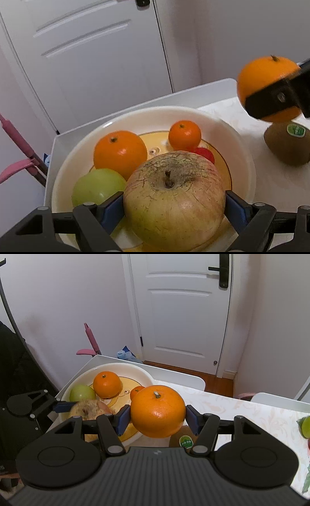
In this image, the depth of the kiwi at (290, 144) is roughly 7.1 inches.
Looking through the camera, the bowl at (240, 144) is about 7.6 inches away.
Relative to the camera, the green fruit at (97, 186) sits at a depth of 6.4 inches.
The estimated depth of the apple at (174, 200) from the camera is 4.3 inches.
The apple at (174, 200) and the spot at pixel (24, 116) are 45.3 inches apart.
The spot at pixel (126, 59) appears at a camera distance of 43.7 inches.
